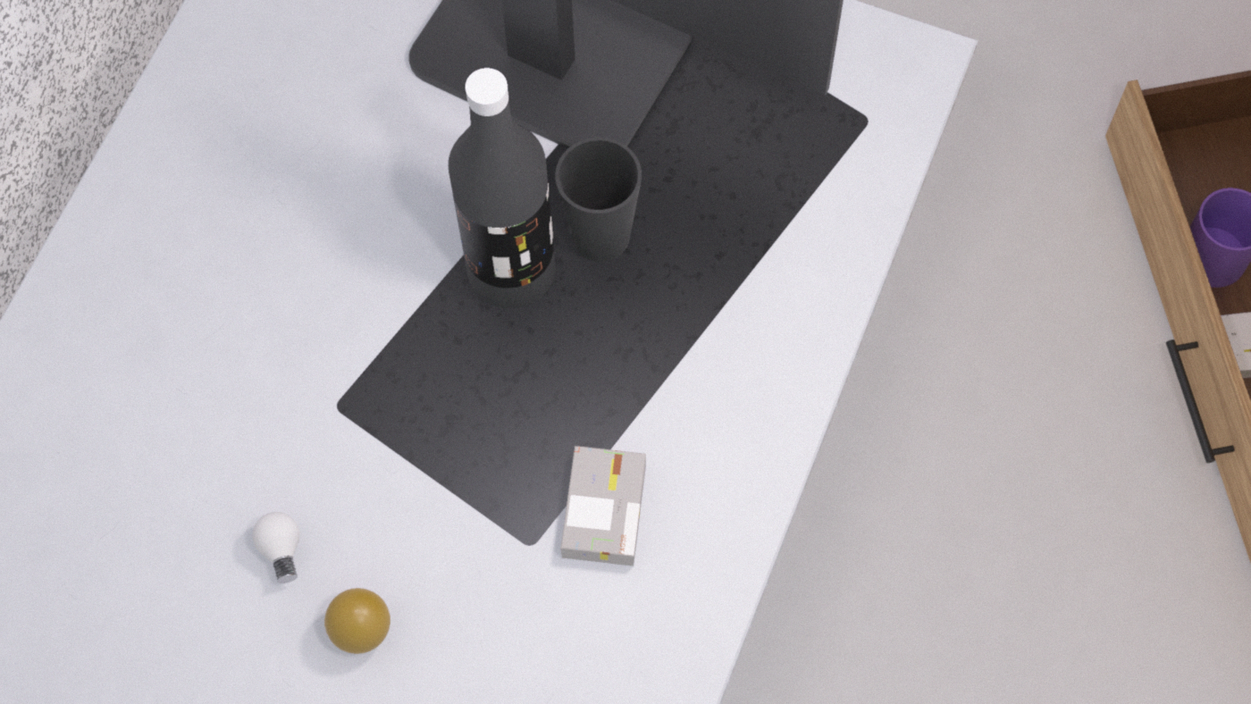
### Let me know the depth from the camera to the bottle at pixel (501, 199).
about 156 cm

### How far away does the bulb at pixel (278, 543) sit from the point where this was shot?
about 161 cm

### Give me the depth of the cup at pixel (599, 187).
about 173 cm

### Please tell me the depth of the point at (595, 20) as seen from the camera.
about 183 cm

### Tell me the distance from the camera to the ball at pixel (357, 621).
about 157 cm

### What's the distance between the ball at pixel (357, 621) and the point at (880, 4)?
about 138 cm

